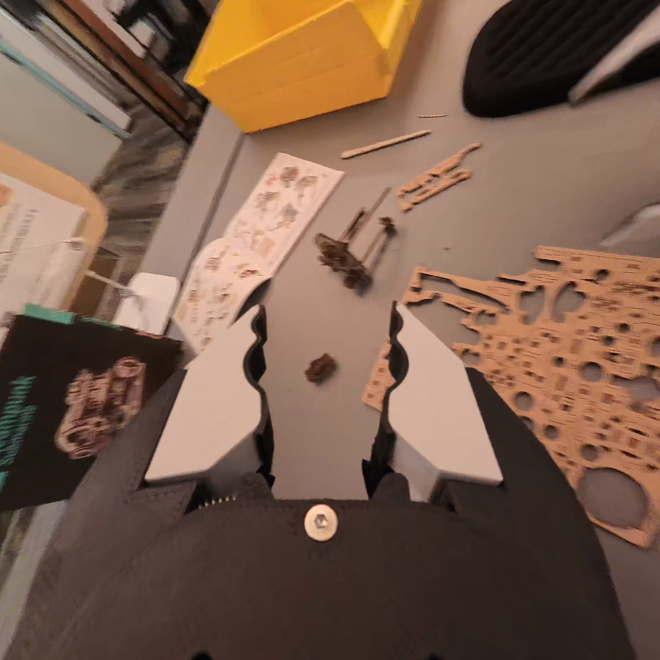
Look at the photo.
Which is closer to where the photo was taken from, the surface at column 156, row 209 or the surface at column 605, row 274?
the surface at column 605, row 274
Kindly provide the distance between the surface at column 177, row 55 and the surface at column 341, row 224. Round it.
about 239cm
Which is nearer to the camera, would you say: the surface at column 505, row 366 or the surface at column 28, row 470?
the surface at column 505, row 366
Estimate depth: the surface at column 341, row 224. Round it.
about 32cm
